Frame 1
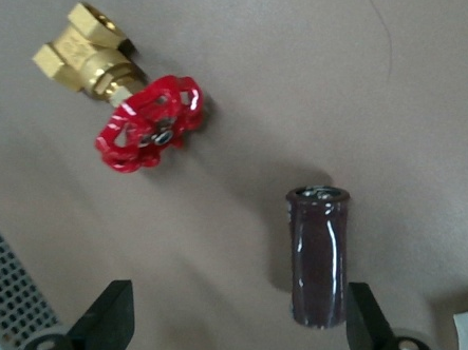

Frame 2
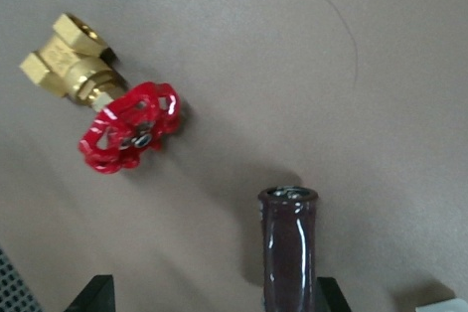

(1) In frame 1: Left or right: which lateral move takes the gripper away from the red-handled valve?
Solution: right
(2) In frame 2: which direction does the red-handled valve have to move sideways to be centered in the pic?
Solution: right
